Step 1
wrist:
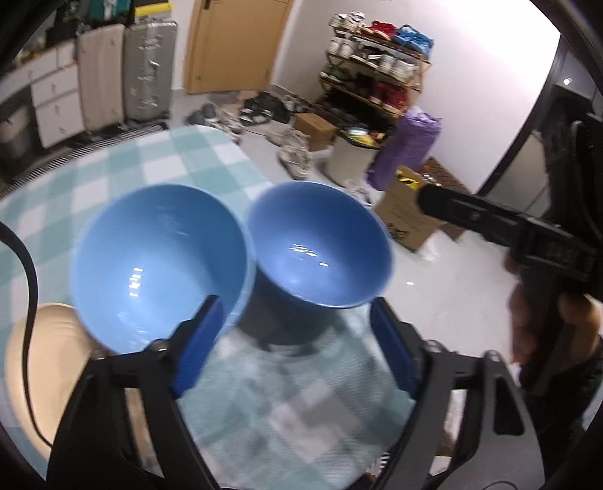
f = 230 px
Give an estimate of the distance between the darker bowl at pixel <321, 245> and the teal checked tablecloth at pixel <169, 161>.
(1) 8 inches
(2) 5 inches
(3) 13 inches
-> (3)
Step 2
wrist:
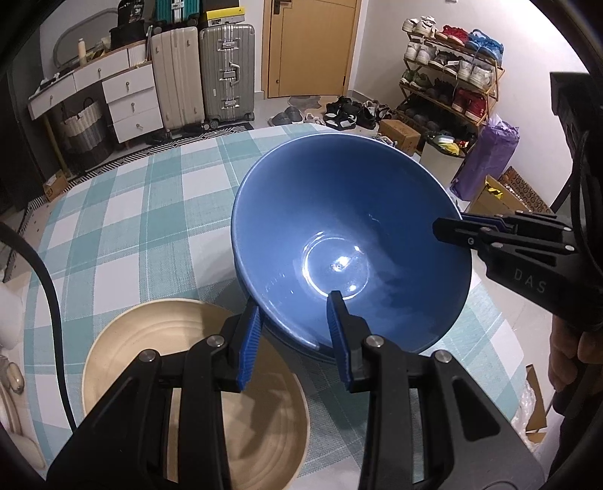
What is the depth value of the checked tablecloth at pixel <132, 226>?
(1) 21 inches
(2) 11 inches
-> (2)
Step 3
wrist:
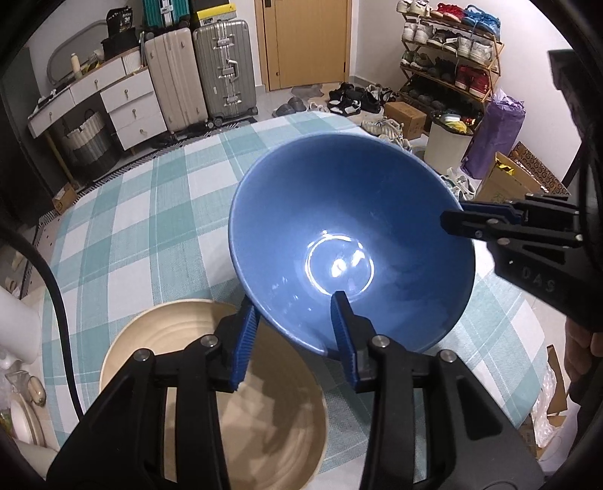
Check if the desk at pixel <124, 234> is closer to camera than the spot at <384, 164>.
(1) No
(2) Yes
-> (1)
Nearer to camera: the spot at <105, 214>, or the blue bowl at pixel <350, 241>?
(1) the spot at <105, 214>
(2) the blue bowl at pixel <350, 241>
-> (2)
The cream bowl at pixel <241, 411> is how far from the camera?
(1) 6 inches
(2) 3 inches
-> (1)
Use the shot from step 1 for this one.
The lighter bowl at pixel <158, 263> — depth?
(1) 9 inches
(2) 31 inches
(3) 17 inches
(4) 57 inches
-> (1)
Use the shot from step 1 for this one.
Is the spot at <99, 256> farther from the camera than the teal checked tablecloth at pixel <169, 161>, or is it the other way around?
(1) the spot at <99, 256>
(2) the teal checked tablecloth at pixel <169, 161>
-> (2)
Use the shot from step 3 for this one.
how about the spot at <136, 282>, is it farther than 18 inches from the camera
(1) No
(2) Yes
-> (1)
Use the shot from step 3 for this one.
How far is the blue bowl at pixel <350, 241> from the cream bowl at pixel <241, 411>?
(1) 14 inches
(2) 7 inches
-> (2)
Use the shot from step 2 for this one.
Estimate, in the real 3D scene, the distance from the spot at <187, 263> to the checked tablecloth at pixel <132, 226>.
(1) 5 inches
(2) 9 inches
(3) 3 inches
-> (1)
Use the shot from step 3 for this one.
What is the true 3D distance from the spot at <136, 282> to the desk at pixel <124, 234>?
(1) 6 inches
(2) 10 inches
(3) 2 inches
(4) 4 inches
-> (4)
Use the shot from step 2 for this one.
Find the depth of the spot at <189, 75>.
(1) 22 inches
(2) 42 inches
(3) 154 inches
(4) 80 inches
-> (2)
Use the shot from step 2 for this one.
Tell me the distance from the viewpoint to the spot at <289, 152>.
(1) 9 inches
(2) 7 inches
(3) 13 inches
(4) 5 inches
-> (2)
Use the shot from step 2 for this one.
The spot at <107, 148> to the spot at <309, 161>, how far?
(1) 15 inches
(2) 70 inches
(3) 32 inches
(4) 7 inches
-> (2)
